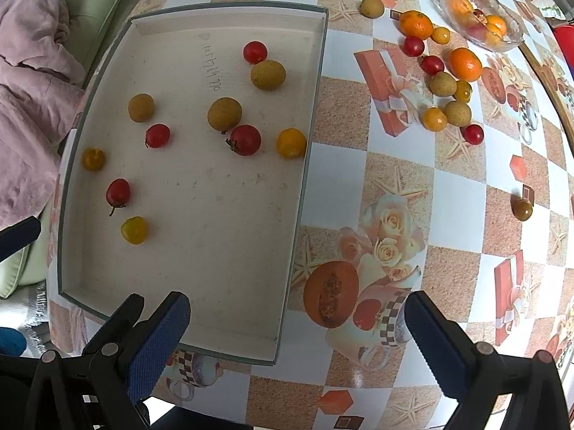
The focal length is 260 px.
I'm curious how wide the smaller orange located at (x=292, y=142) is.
approx. 0.9 inches
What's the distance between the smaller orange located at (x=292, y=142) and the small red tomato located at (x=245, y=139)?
approx. 1.3 inches
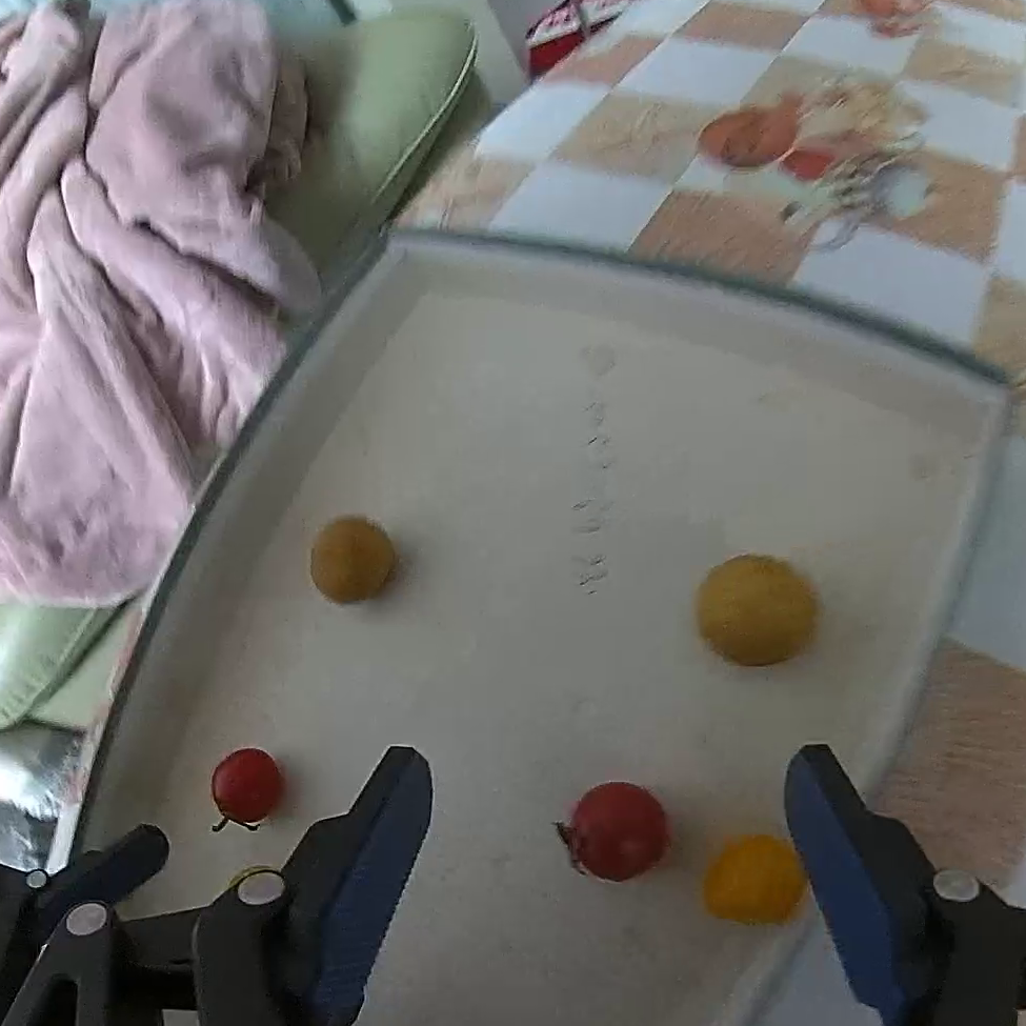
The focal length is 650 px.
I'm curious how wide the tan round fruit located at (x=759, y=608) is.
approx. 1.1 inches
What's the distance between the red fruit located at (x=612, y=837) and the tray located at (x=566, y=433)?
approx. 4.5 inches
